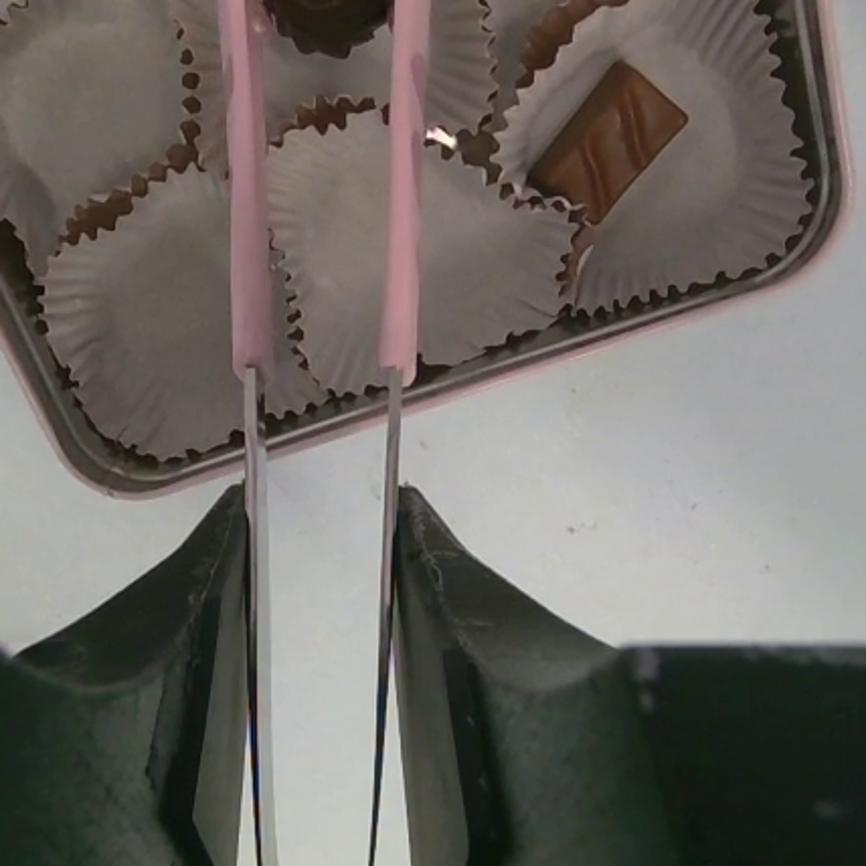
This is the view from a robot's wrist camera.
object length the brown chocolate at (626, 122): 3 centimetres
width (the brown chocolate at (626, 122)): 2 centimetres
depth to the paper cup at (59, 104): 20 centimetres
